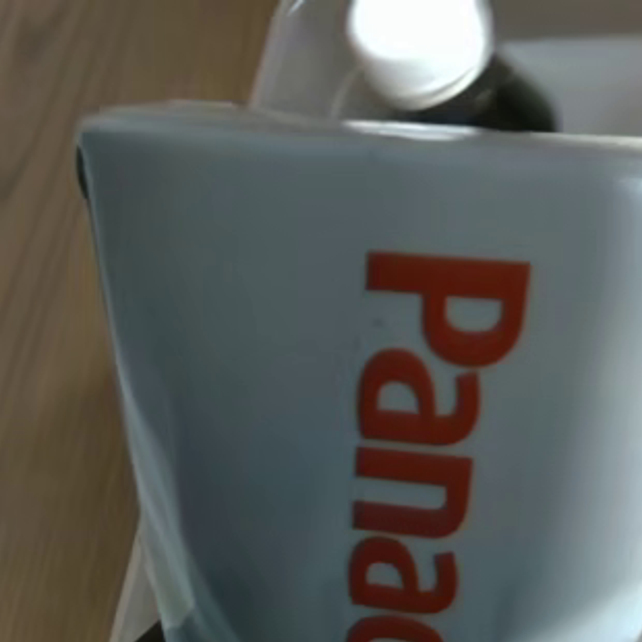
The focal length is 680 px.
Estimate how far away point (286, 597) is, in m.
0.06
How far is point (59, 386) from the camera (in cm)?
33.2
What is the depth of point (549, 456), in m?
0.05
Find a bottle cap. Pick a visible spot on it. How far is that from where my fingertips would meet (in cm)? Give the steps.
Where the fingertips would meet: pixel (362, 611), depth ≈ 9.5 cm
Bottle cap: pixel (421, 40), depth ≈ 15.7 cm
Forward = object depth - fingertip depth = 15.7 - 9.5 = 6.2 cm
Right of the fingertips ≈ 1.3 cm
Down from the fingertips ≈ -11.2 cm
Total distance = sqrt(forward^2 + right^2 + down^2) = sqrt(6.2^2 + 1.3^2 + (-11.2)^2) = 12.9 cm
